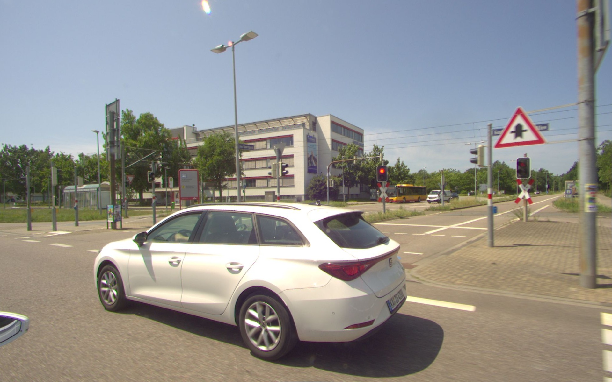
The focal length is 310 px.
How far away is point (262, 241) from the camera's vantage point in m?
4.11

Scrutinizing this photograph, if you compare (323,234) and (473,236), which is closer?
(323,234)

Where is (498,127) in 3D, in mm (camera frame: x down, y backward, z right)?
(-1919, -9024, 5532)

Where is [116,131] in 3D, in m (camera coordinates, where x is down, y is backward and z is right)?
(-3.45, -17.13, -10.38)

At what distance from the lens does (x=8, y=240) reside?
40.5 ft

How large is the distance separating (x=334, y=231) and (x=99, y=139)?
2953 cm

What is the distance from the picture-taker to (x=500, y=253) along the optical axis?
27.1 ft

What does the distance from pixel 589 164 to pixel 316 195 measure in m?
44.2

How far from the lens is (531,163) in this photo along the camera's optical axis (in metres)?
14.9

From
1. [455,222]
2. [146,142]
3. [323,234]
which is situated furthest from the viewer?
[146,142]

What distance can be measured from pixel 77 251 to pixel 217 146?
35.1 meters

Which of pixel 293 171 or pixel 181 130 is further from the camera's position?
pixel 181 130

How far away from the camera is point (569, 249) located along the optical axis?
28.0 ft

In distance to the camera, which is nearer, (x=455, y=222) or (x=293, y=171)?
(x=455, y=222)

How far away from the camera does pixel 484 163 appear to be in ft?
30.4

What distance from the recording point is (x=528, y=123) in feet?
18.9

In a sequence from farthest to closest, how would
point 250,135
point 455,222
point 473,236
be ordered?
point 250,135 > point 455,222 > point 473,236

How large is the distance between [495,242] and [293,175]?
141ft

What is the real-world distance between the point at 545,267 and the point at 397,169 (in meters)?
62.3

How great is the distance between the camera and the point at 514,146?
5877mm

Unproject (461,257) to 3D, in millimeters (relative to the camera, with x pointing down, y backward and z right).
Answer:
(1482, -7940, 3938)

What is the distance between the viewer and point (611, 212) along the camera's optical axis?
22816 mm

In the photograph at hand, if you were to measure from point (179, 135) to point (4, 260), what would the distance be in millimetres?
54648
